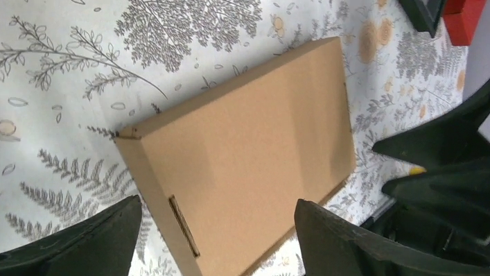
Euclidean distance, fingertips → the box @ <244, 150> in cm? 6.7
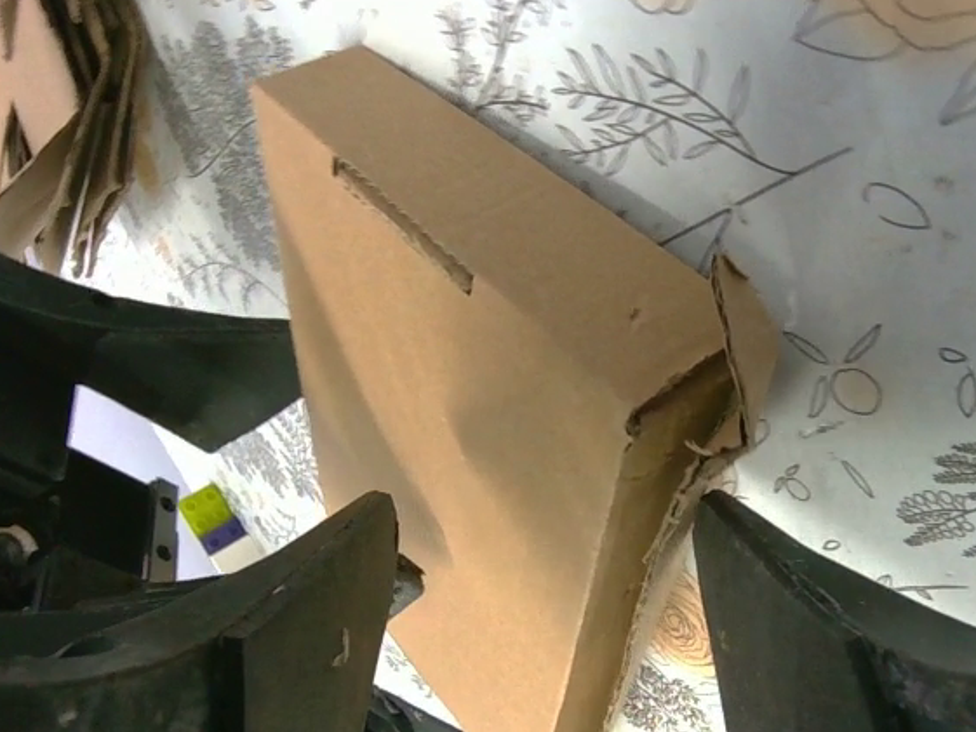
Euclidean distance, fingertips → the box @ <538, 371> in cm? 3.2
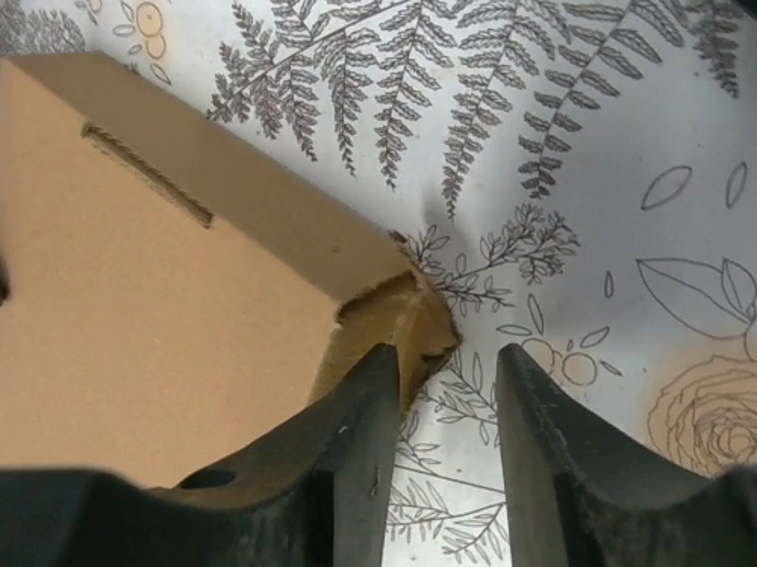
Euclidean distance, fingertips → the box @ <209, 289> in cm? 6.0
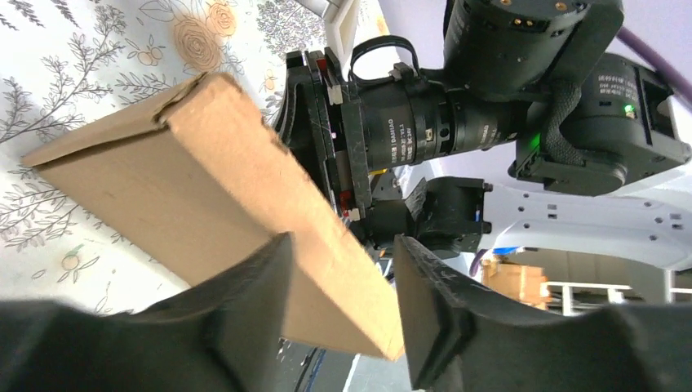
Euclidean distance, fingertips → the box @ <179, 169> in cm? 7.0
